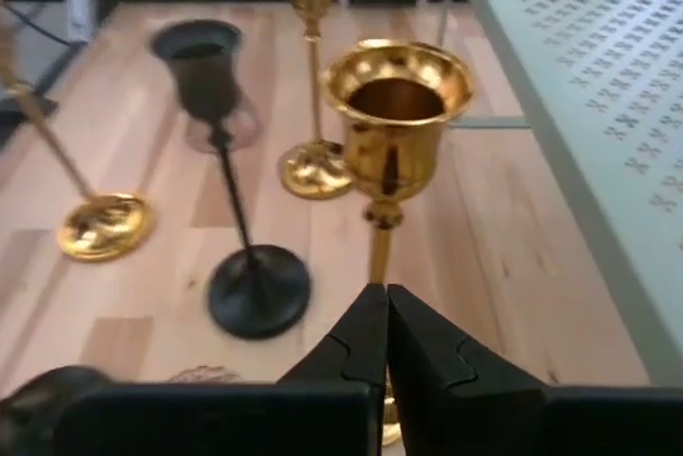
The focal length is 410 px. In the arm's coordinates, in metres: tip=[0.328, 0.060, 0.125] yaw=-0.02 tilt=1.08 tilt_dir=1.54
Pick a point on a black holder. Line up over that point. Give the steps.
Black holder: at (261, 291)
Going straight down, the gripper lands at: (366, 444)
Offset right in the image ≈ -0.064 m
Offset up in the image ≈ 0.083 m
Image right, in the arm's axes = (cos(yaw), sin(yaw)) = (cos(-0.02), sin(-0.02)) = (1.000, -0.020)
Image up, in the arm's axes = (-sin(yaw), cos(yaw)) = (0.020, 1.000)
Move = offset right · image right + offset up · image up = -0.064 · (1.000, -0.020) + 0.083 · (0.020, 1.000) = (-0.062, 0.084) m
New position = tip + move = (0.328, 0.060) + (-0.062, 0.084) = (0.266, 0.144) m
Length of the move = √((-0.062)² + 0.084²) = 0.104 m
Lined up already (within 0.02 m)? 0.104 ≥ 0.02, so no
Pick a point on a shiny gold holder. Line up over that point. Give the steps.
Shiny gold holder: at (106, 227)
Going straight down, the gripper lands at: (366, 444)
Offset right in the image ≈ -0.183 m
Offset up in the image ≈ 0.137 m
Image right, in the arm's axes = (cos(yaw), sin(yaw)) = (cos(-0.02), sin(-0.02)) = (1.000, -0.020)
Image up, in the arm's axes = (-sin(yaw), cos(yaw)) = (0.020, 1.000)
Move = offset right · image right + offset up · image up = -0.183 · (1.000, -0.020) + 0.137 · (0.020, 1.000) = (-0.180, 0.141) m
New position = tip + move = (0.328, 0.060) + (-0.180, 0.141) = (0.148, 0.201) m
Length of the move = √((-0.180)² + 0.141²) = 0.229 m
Lined up already (within 0.02 m)? 0.229 ≥ 0.02, so no
